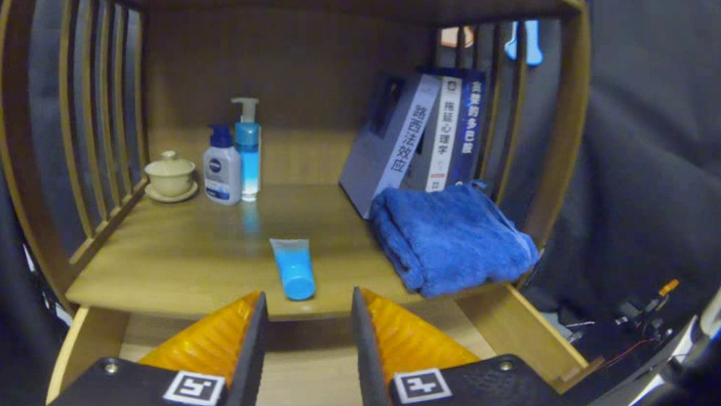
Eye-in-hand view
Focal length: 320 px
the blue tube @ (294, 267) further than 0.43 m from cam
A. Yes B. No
B
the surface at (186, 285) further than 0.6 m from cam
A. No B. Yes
A
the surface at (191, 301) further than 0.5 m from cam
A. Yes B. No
B
